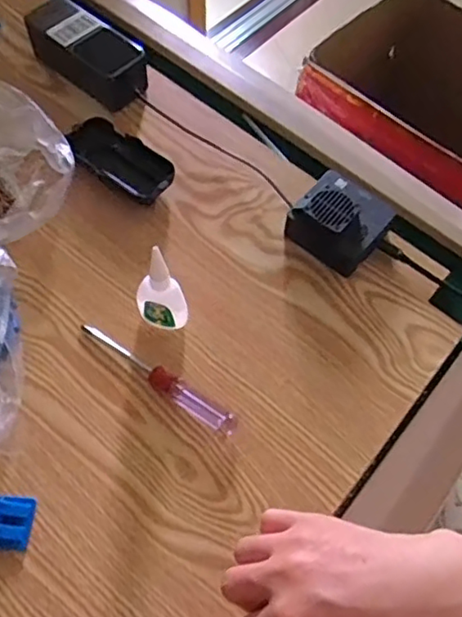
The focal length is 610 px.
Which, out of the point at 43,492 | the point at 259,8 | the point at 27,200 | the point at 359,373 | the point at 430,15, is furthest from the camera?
the point at 259,8

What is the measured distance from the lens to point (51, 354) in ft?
1.663

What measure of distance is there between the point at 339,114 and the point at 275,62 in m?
1.496

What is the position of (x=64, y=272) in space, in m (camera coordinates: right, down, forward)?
(-0.147, -0.032, 0.544)

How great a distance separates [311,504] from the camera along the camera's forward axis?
460 mm

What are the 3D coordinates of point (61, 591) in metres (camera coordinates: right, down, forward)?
(-0.114, 0.191, 0.429)

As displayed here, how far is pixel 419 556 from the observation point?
333mm

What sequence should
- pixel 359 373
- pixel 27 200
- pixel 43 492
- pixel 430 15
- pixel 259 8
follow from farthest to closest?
pixel 259 8 → pixel 430 15 → pixel 27 200 → pixel 359 373 → pixel 43 492

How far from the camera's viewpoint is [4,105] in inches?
21.77

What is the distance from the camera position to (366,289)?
1.791ft

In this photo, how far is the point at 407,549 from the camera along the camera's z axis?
33.8 centimetres

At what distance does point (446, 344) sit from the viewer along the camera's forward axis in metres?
0.520

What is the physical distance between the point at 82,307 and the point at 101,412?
0.095 meters

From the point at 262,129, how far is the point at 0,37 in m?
0.319

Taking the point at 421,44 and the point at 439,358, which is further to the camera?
the point at 421,44

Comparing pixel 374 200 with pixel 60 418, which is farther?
pixel 374 200

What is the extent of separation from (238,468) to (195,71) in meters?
0.441

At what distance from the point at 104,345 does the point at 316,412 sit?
0.600ft

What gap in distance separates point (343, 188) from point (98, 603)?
38.4 centimetres

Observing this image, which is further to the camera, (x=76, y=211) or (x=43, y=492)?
(x=76, y=211)

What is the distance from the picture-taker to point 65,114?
0.646m

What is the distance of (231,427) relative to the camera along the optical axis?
1.557 feet

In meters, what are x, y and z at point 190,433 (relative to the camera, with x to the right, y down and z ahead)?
(-0.031, 0.097, 0.482)
